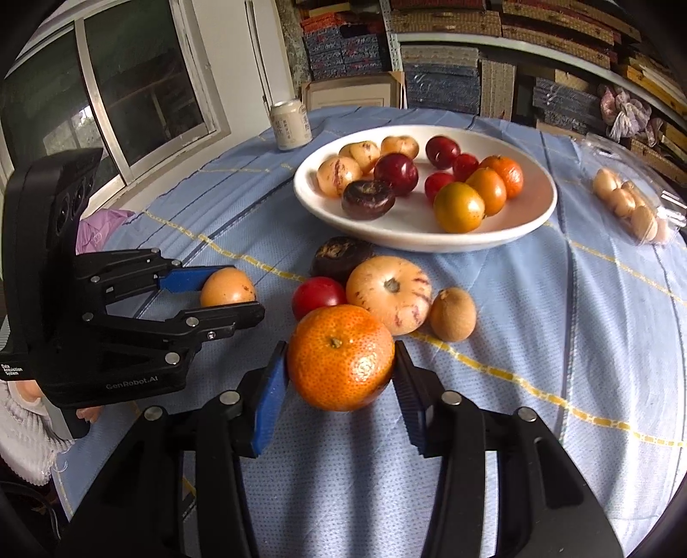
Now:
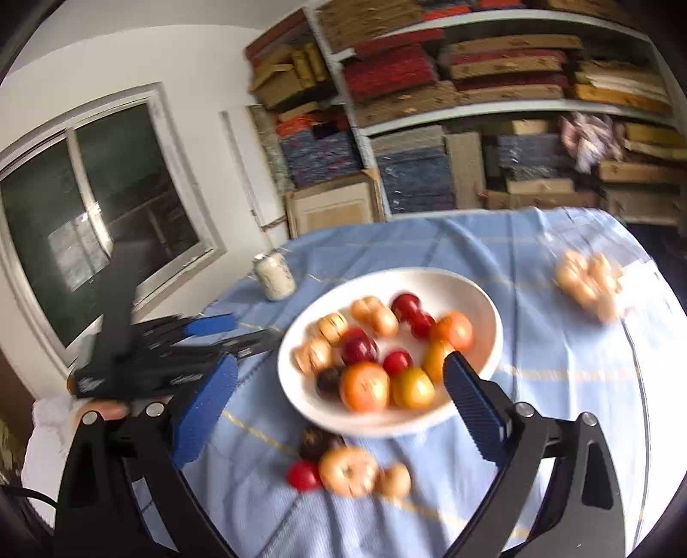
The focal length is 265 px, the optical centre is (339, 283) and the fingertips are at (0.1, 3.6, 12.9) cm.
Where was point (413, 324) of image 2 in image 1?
[456, 165]
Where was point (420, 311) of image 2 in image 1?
[465, 154]
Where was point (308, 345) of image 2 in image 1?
[335, 160]
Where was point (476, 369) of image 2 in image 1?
[528, 218]
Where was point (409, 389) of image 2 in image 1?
[459, 201]
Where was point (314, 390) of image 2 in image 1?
[335, 209]
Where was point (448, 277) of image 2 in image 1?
[491, 140]
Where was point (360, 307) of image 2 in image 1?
[393, 143]
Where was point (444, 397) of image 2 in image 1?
[499, 226]
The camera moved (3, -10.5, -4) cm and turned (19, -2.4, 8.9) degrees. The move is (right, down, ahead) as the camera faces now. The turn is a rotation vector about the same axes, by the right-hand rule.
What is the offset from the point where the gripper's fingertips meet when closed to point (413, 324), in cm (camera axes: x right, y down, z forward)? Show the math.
In image 1: (456, 165)
Lens distortion: too large to triangulate
Depth ≈ 28.7 cm
Right of the camera ≈ 8.4 cm
Down from the camera ≈ 4.6 cm
Offset = (right, down, depth) - fingertips = (8.4, 4.6, 28.7) - (0.1, 3.6, 12.9) = (8.3, 1.0, 15.8) cm
Would closing now pinch that exact spot? no
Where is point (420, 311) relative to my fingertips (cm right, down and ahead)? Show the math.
In image 1: (465, 154)
Lens distortion: too large to triangulate
Depth ≈ 29.3 cm
Right of the camera ≈ 9.3 cm
Down from the camera ≈ 3.3 cm
Offset = (right, down, depth) - fingertips = (9.3, 3.3, 29.3) - (0.1, 3.6, 12.9) = (9.2, -0.3, 16.4) cm
Would closing now pinch that exact spot? no
